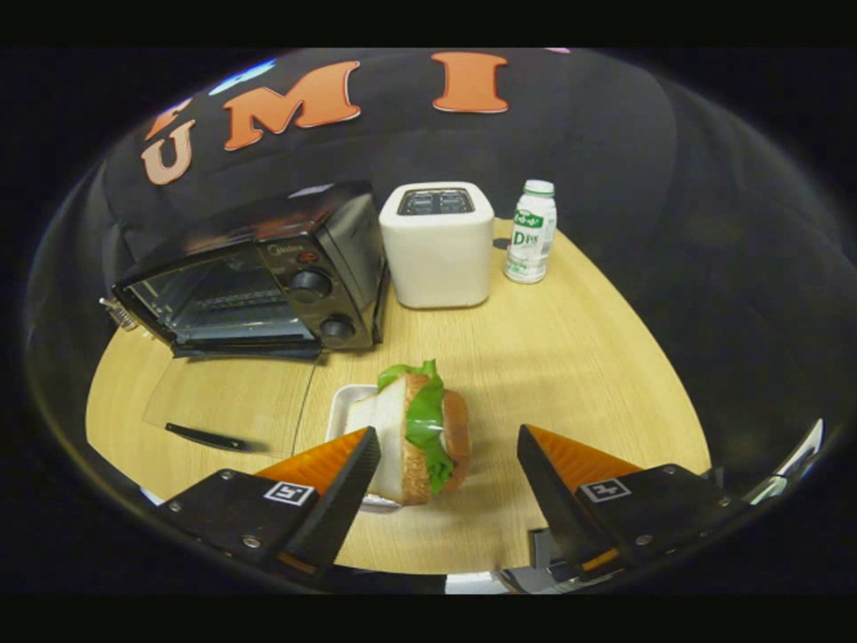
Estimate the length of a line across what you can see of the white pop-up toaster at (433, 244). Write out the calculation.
True span ≈ 11.6 cm
Edges: (384, 246), (492, 242)
Span in pixels = √((492 - 384)² + (246 - 242)²) = 108 px
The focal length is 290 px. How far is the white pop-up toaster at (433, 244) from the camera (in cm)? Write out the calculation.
Depth = focal length · true span / span in pixels = 290 · 11.6 / 108 = 31.1 cm
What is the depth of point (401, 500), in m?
0.120
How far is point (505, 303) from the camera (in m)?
0.388
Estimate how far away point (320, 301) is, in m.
0.239
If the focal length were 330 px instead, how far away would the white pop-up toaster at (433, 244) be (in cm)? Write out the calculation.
Depth = focal length · true span / span in pixels = 330 · 11.6 / 108 = 35.4 cm
